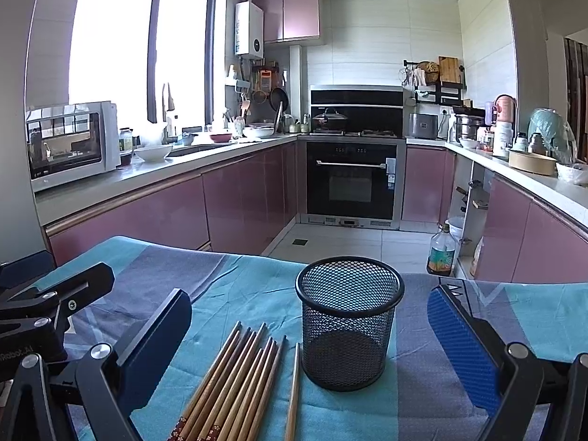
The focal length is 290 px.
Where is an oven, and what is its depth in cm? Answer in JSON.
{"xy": [354, 178], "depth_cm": 226.1}
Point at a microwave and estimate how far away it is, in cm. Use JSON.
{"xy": [73, 142], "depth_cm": 63.8}
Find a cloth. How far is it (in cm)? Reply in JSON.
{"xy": [412, 424], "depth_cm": 16.8}
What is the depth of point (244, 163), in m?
1.456
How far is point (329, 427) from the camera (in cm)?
17.3
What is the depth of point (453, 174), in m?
1.845
